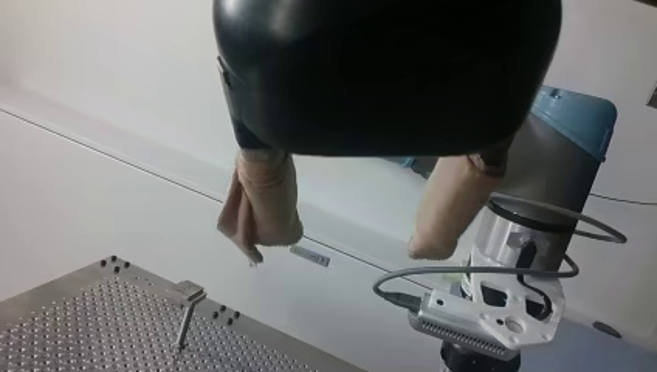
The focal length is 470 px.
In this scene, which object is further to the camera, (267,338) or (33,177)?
(33,177)

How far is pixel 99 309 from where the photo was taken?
0.768 m

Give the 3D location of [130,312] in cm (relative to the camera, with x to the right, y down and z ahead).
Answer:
(-33.7, 18.5, 78.5)

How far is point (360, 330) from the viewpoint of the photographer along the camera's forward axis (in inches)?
51.28

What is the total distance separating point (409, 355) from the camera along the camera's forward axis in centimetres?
129.4

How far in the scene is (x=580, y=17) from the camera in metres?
1.276

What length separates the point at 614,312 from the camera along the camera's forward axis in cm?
135.5

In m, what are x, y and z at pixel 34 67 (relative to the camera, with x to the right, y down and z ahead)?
(-1.017, -0.453, 1.604)

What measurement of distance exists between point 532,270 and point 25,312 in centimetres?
70.3

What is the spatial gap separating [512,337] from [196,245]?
1.144 m

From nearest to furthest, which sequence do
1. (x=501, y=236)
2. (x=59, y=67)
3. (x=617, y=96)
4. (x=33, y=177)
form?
1. (x=501, y=236)
2. (x=617, y=96)
3. (x=33, y=177)
4. (x=59, y=67)

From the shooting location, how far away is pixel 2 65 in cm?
163.3

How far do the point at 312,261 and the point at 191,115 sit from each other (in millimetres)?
628

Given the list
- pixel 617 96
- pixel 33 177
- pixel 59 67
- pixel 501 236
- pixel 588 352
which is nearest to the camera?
pixel 501 236

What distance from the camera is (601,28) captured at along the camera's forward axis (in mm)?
1273

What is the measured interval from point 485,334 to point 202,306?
2.057 ft

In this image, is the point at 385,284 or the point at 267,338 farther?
the point at 385,284

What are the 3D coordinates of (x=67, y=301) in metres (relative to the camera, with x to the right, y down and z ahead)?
(-0.426, 0.161, 0.756)

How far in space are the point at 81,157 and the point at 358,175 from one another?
2.737 feet

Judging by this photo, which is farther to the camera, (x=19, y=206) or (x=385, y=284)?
(x=19, y=206)

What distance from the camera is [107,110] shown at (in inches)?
61.70

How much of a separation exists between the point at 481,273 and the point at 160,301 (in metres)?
0.638

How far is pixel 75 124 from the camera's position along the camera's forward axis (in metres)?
1.485
